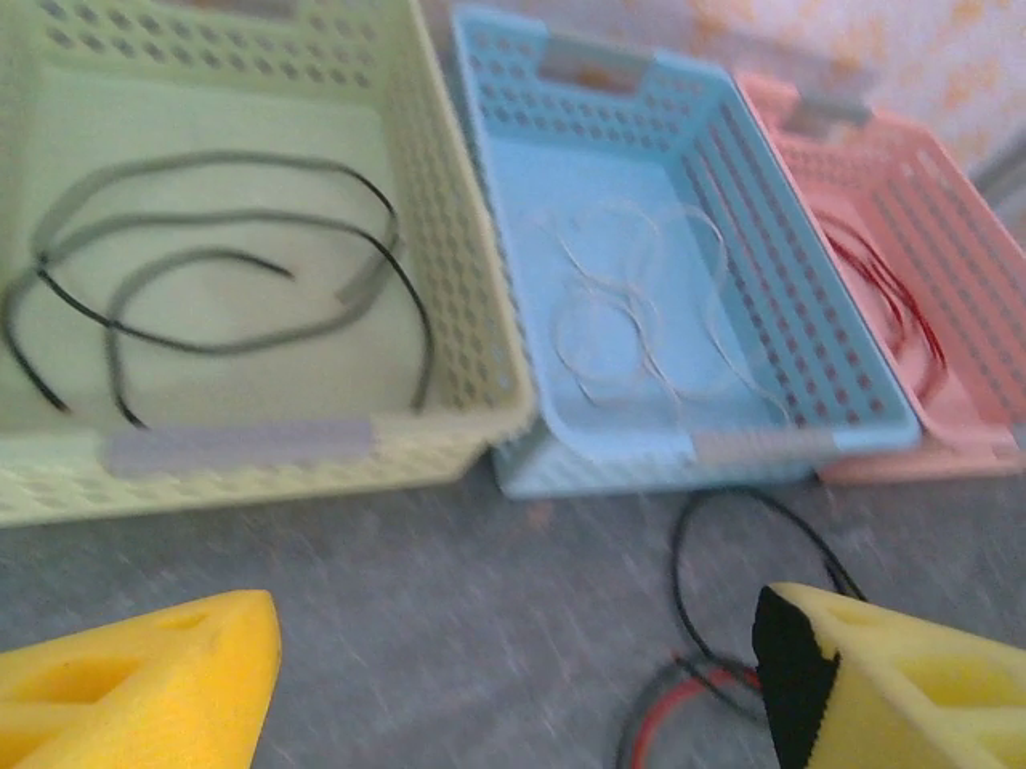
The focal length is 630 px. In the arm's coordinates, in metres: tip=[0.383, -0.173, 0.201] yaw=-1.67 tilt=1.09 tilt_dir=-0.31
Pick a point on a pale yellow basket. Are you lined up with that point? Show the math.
Pale yellow basket: at (311, 64)
Spot straight below the gripper: (337, 734)
Offset right in the image ≈ -0.076 m
Offset up in the image ≈ 0.355 m
Image right, in the arm's axes = (cos(yaw), sin(yaw)) = (cos(-1.67), sin(-1.67)) = (-0.099, -0.995)
Image up, in the arm's axes = (-sin(yaw), cos(yaw)) = (0.995, -0.099)
Move = offset right × image right + offset up × image up = -0.076 × (-0.099, -0.995) + 0.355 × (0.995, -0.099) = (0.361, 0.040) m
Target = tip + move = (0.383, -0.173) + (0.361, 0.040) = (0.744, -0.133) m
Length of the move = √(0.361² + 0.040²) = 0.363 m
Lined up (within 0.02 m)? 0.363 ≥ 0.02, so no
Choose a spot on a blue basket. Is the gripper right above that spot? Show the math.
Blue basket: at (582, 124)
Spot straight below the gripper: (337, 734)
Offset right in the image ≈ 0.109 m
Offset up in the image ≈ 0.387 m
Image right, in the arm's axes = (cos(yaw), sin(yaw)) = (cos(-1.67), sin(-1.67)) = (-0.099, -0.995)
Image up, in the arm's axes = (-sin(yaw), cos(yaw)) = (0.995, -0.099)
Move = offset right × image right + offset up × image up = 0.109 × (-0.099, -0.995) + 0.387 × (0.995, -0.099) = (0.374, -0.147) m
Target = tip + move = (0.383, -0.173) + (0.374, -0.147) = (0.757, -0.320) m
Length of the move = √(0.374² + (-0.147)²) = 0.402 m
Lined up (within 0.02 m)? 0.402 ≥ 0.02, so no
